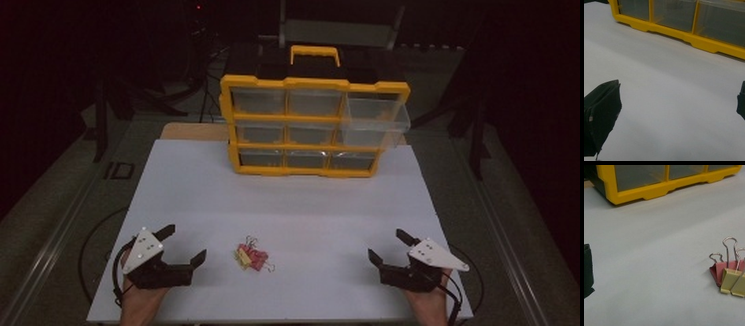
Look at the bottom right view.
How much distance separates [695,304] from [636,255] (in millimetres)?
101

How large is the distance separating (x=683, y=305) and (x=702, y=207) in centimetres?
22.3

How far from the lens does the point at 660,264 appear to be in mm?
226

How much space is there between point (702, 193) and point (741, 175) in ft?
0.626

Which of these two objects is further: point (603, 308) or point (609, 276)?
point (609, 276)

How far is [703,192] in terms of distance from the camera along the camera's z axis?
1.326 feet

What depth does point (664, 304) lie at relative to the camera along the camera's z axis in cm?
18.4

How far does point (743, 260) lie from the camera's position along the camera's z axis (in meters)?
0.217

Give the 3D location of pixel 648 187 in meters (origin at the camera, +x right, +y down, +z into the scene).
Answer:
(-0.034, -0.117, 0.350)

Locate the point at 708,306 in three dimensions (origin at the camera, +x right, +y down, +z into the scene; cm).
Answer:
(4.7, 6.5, 18.6)

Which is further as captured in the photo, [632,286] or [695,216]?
[695,216]

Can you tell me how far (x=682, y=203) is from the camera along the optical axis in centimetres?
35.8

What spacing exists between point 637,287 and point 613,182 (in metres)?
0.194

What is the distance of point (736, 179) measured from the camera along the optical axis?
480 millimetres

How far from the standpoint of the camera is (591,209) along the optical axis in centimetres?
31.9

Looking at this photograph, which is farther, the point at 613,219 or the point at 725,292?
the point at 613,219

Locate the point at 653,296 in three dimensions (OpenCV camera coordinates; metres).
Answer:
(-0.012, 0.056, 0.190)

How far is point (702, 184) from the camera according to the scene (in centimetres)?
44.1

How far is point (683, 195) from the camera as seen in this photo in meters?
0.385

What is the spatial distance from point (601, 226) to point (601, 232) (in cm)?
1.5

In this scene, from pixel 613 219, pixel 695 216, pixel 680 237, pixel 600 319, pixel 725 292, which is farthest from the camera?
pixel 695 216

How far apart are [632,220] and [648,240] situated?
61 millimetres

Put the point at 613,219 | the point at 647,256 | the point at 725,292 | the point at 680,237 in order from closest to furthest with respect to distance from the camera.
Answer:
the point at 725,292 < the point at 647,256 < the point at 680,237 < the point at 613,219
